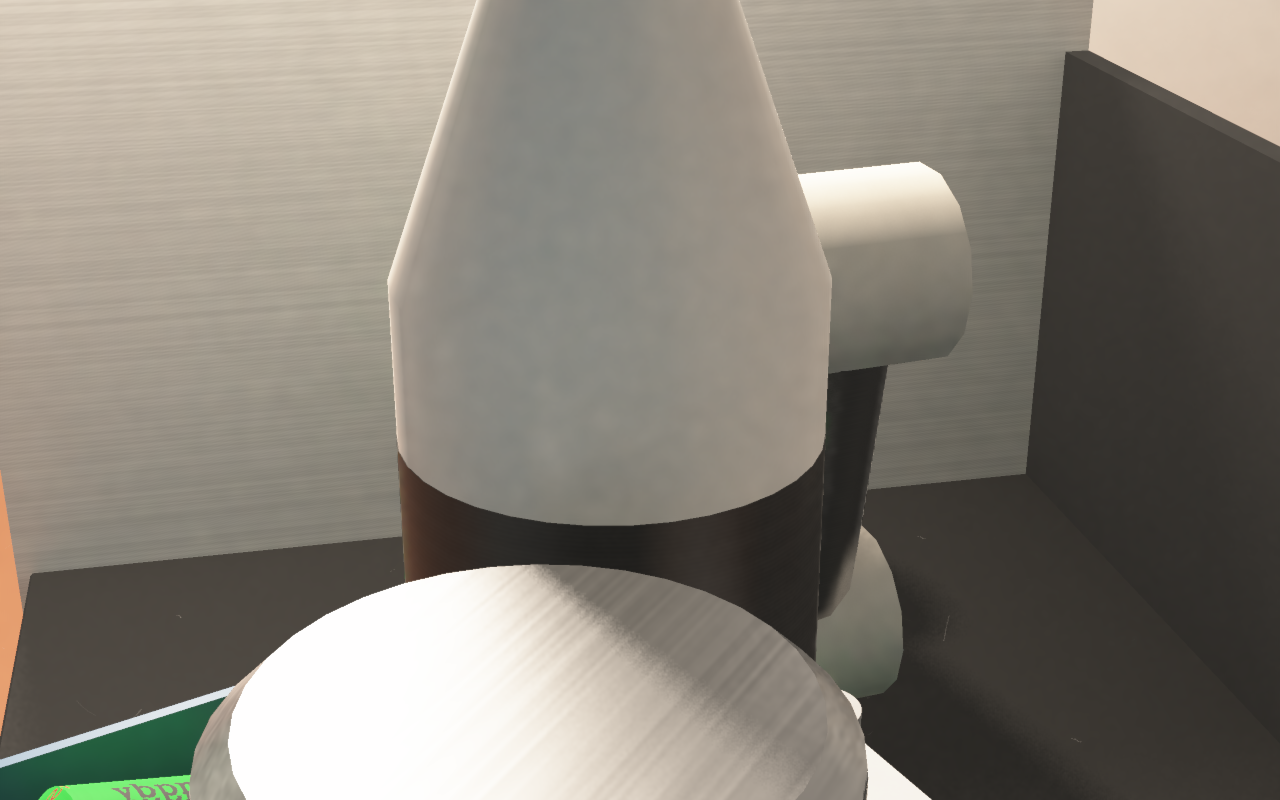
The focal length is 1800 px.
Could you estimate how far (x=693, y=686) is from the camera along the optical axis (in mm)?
180

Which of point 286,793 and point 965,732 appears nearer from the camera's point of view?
point 286,793

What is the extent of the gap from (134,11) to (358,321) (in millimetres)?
288

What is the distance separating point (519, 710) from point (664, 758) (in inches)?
0.64

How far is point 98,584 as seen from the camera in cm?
142.8

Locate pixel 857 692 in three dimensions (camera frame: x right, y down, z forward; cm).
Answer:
(12.2, 16.4, 101.3)

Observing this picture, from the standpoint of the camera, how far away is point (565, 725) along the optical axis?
17.4 cm

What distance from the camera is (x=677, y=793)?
164 mm

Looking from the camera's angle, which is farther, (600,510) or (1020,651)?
(1020,651)

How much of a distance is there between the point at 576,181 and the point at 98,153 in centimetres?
118.6

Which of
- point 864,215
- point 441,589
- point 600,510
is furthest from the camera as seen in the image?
point 864,215

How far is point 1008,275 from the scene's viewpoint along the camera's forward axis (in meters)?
1.527

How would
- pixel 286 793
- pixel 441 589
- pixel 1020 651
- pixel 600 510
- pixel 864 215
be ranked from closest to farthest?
1. pixel 286 793
2. pixel 441 589
3. pixel 600 510
4. pixel 864 215
5. pixel 1020 651

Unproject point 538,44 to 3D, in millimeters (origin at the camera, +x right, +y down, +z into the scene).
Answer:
(-12, -43, 217)

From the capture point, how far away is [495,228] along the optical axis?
0.220 meters

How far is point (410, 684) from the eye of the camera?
0.181 meters

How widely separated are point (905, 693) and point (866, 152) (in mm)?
443

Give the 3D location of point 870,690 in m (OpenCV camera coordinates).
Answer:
(0.130, 0.164, 1.017)

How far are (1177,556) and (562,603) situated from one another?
122.5 centimetres

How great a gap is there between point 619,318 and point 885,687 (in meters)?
0.833

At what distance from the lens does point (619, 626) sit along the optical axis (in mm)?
191

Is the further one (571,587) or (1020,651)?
(1020,651)

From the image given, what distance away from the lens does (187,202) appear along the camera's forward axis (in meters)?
1.354
